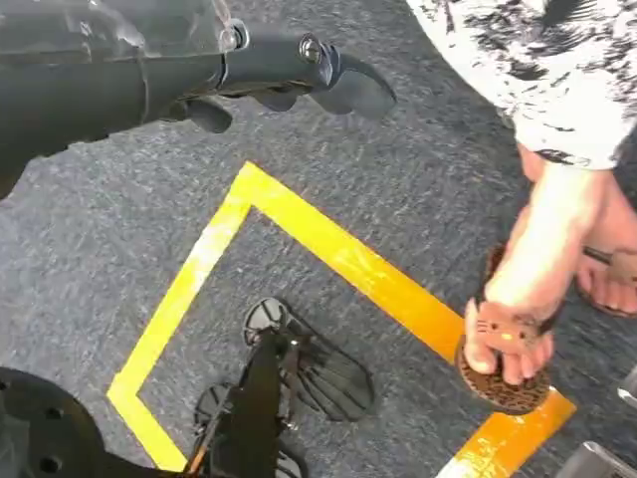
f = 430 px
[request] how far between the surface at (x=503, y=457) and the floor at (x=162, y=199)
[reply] approx. 578mm
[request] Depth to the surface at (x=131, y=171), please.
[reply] approx. 709mm
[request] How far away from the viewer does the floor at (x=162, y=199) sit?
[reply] approx. 678mm
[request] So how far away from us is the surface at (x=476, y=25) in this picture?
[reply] approx. 354mm
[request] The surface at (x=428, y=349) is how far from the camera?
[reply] approx. 493mm
